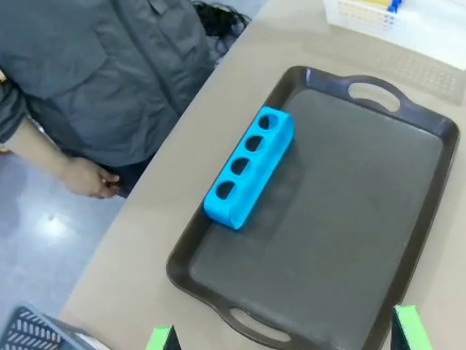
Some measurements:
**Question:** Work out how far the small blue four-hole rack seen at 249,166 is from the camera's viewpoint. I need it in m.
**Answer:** 0.494

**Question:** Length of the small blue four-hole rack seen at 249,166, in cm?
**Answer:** 17.4

